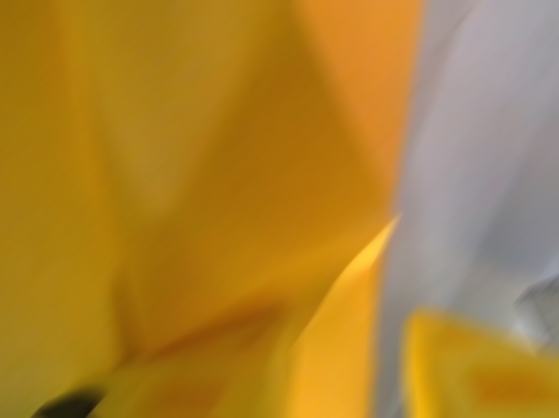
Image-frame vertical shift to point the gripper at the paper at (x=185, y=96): up
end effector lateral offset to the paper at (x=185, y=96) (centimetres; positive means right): -2
